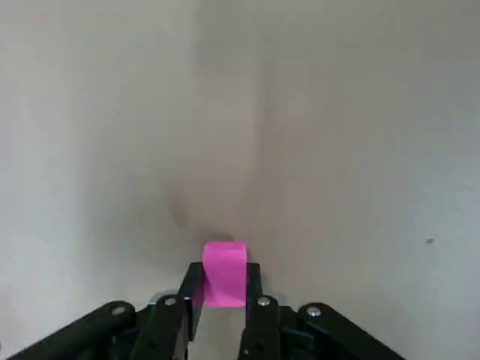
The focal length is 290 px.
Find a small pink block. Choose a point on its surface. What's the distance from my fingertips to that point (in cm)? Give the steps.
Where the fingertips would meet: at (225, 278), depth ≈ 15.6 cm
Small pink block: at (223, 258), depth ≈ 15.0 cm
Ahead = object depth − fingertip depth = 15.0 − 15.6 = -0.6 cm
Right of the fingertips ≈ -0.1 cm
Down from the fingertips ≈ -1.2 cm
Straight-line distance = √(ahead² + right² + down²) = √((-0.6)² + (-0.1)² + (-1.2)²) = 1.3 cm
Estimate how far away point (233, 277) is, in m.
0.150
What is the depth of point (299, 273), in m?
0.178
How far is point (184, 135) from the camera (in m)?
0.165
